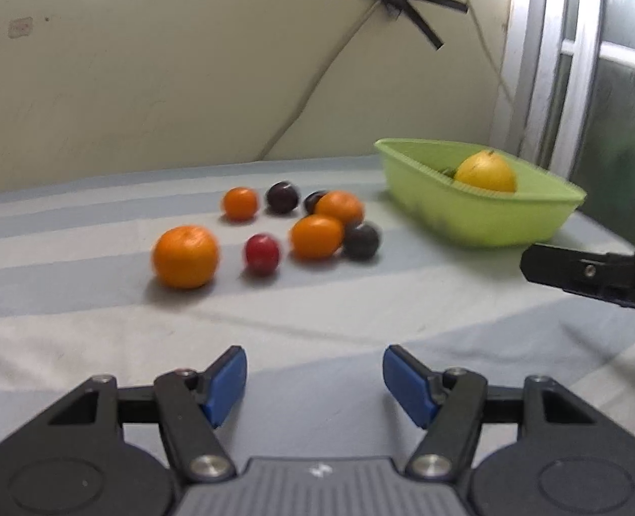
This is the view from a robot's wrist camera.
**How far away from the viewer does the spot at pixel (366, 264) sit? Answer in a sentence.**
The spot at pixel (366, 264) has a depth from the camera of 9.9 in.

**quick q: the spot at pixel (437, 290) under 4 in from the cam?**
No

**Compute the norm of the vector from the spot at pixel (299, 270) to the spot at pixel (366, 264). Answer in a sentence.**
The segment joining the spot at pixel (299, 270) and the spot at pixel (366, 264) has a length of 1.8 in.

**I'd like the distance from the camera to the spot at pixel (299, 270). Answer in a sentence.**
The distance from the camera to the spot at pixel (299, 270) comes out to 9.4 in.

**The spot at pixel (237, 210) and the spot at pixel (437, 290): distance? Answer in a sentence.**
The Euclidean distance from the spot at pixel (237, 210) to the spot at pixel (437, 290) measures 6.4 in.

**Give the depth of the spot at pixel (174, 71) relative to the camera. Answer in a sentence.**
The z-distance from the camera to the spot at pixel (174, 71) is 15.6 in.

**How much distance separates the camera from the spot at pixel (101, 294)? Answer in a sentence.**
The spot at pixel (101, 294) is at a depth of 7.8 in.

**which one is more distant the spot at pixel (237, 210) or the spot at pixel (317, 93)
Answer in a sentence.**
Of the spot at pixel (237, 210) and the spot at pixel (317, 93), the one farther from the camera is the spot at pixel (317, 93).

